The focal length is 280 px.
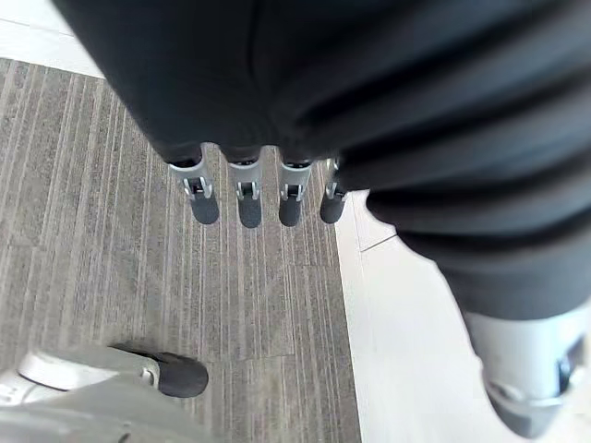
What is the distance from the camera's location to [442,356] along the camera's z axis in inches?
18.30

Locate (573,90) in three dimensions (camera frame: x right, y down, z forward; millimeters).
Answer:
(45, -23, 46)

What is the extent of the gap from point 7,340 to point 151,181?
0.363 meters

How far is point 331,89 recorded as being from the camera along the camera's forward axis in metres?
0.055

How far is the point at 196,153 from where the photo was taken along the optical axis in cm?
10.9

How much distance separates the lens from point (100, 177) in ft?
1.927

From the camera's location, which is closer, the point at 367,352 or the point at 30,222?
the point at 30,222

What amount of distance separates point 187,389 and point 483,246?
55.3cm

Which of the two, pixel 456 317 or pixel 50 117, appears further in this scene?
pixel 50 117

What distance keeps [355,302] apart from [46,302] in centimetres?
59.4

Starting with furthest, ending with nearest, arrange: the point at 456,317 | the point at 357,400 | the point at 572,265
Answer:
1. the point at 357,400
2. the point at 456,317
3. the point at 572,265

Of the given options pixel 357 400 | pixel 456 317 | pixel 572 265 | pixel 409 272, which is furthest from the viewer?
pixel 357 400

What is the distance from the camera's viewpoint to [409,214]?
68 millimetres

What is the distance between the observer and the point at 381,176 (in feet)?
0.213

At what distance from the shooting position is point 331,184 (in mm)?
136

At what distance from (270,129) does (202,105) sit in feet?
0.057

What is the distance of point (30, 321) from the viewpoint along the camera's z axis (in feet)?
1.431

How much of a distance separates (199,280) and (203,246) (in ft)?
0.230

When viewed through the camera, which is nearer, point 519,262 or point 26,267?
point 519,262

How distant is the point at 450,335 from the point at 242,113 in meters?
0.501

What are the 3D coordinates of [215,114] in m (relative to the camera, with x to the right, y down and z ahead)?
(-0.022, -0.030, 0.072)

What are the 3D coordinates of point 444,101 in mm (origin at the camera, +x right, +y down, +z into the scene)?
(25, -23, 49)

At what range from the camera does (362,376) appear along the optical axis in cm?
63.9
